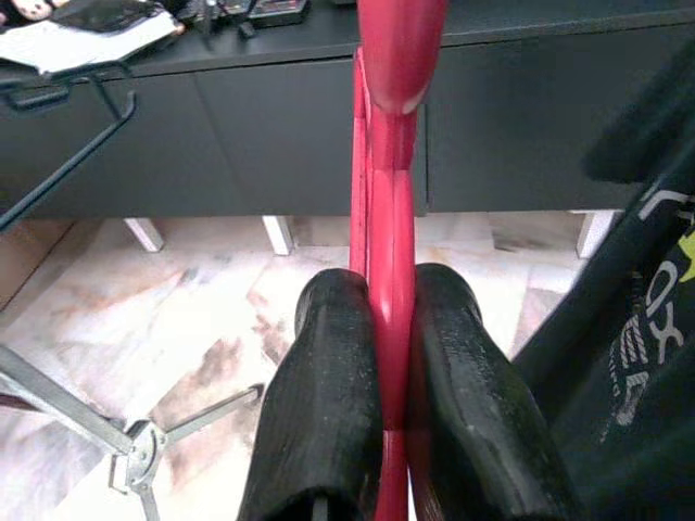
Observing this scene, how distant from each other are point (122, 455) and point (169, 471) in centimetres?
37.2

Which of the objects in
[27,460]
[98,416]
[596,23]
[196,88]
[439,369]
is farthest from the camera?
[27,460]

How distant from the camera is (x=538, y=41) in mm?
595

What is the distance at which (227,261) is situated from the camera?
1.173 meters

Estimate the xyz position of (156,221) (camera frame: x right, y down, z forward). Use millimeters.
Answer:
(-589, -113, 1325)

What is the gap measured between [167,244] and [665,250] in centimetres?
123.4

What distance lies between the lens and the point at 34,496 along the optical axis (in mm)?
829

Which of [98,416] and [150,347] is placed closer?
[98,416]

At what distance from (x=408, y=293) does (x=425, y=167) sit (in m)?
0.735

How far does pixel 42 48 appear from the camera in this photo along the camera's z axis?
744mm

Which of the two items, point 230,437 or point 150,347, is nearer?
point 230,437

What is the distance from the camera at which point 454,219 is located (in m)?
1.143

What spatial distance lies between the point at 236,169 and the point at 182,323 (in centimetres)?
42.9

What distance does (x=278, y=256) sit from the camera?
115.1cm

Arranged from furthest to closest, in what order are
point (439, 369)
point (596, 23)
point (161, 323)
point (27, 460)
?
point (161, 323)
point (27, 460)
point (596, 23)
point (439, 369)

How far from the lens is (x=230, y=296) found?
108.8cm

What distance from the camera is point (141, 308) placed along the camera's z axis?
3.642ft

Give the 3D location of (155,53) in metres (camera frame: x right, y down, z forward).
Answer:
(-0.335, -0.355, 0.746)

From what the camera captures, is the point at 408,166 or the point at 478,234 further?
the point at 478,234

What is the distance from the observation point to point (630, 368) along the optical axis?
0.900 feet

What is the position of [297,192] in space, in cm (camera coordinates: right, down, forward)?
(-10.7, -13.4, 87.9)

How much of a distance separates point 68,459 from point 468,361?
42.00 inches

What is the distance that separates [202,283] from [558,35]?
938 millimetres
